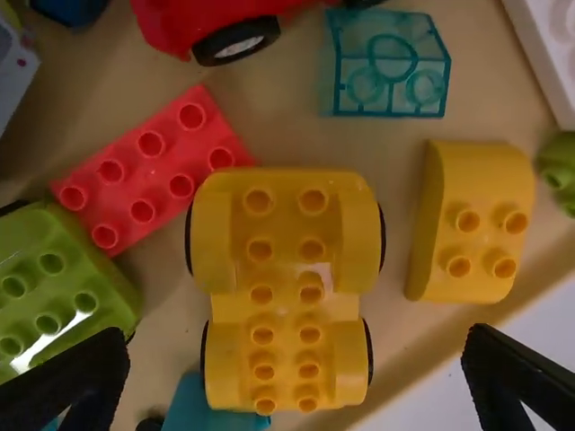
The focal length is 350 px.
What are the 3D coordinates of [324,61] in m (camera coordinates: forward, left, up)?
(0.114, -0.010, 0.051)

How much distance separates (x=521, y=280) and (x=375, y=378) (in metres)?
0.076

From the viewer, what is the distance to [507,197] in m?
0.116

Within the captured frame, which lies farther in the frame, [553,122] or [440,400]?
[440,400]

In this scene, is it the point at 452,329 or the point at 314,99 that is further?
the point at 452,329

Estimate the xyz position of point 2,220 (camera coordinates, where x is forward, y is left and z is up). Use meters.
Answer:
(0.107, 0.090, 0.000)

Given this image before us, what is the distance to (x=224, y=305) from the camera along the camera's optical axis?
12.0 cm

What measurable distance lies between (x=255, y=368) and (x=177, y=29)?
110mm

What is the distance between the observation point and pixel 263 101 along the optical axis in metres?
0.125

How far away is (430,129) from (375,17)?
0.044 metres

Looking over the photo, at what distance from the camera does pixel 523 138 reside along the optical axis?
131 mm

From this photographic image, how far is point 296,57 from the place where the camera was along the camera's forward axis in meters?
0.121

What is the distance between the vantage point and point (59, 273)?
11.3 centimetres

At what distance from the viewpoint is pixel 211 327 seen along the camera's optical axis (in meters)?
0.123

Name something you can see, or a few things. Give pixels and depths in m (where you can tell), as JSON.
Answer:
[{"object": "red block", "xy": [154, 165], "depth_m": 0.118}, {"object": "red vehicle", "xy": [202, 27], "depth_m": 0.090}, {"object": "green block", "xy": [58, 287], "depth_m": 0.115}, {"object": "separate yellow rounded block", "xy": [484, 220], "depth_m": 0.117}, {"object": "clear teal block", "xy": [391, 67]}]

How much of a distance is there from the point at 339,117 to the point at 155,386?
140 mm

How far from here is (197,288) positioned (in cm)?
14.4

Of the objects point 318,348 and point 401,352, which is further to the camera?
point 401,352
